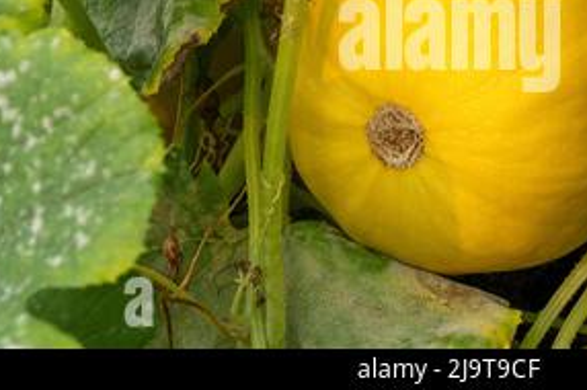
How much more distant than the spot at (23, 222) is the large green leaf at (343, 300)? 0.19 m.
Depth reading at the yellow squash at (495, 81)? 1.23 m.
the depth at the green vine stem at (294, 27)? 1.19 m.
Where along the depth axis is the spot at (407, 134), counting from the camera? 1.24 m.
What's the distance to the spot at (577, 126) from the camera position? 1.24 m.
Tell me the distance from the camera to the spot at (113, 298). 1.14 m.
